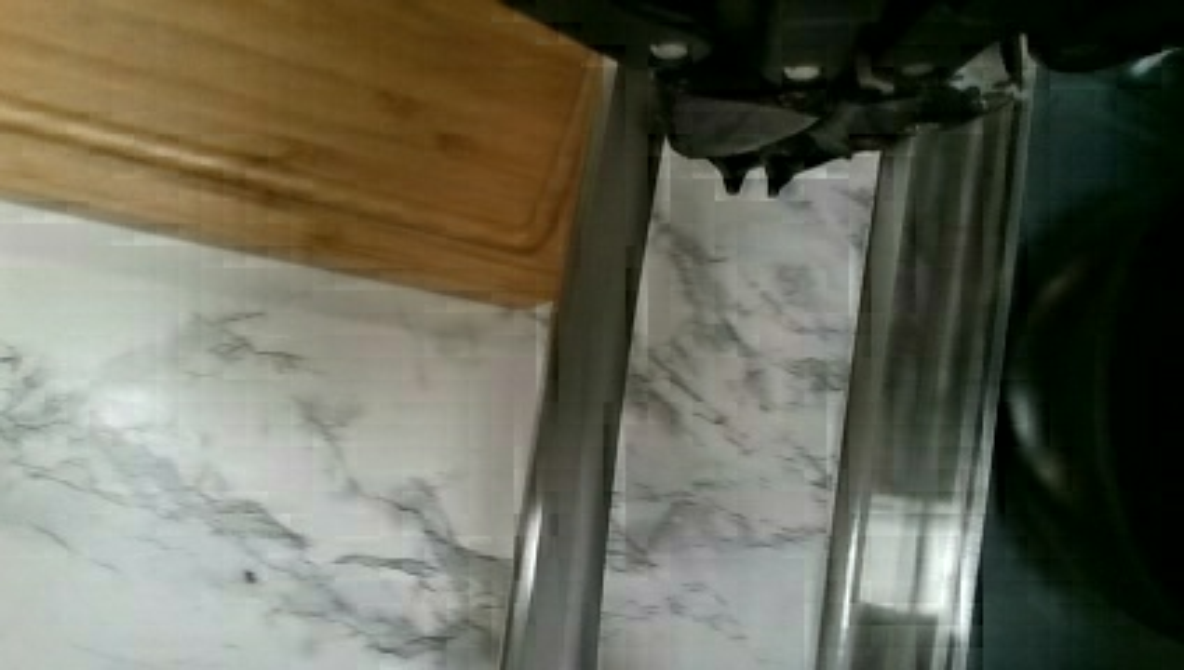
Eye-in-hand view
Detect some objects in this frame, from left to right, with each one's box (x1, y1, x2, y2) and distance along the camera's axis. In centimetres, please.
1. wooden cutting board: [0, 0, 600, 304]; 26.6 cm
2. silver metal strip: [818, 103, 1030, 670]; 30.7 cm
3. black stove: [972, 53, 1184, 670]; 28.8 cm

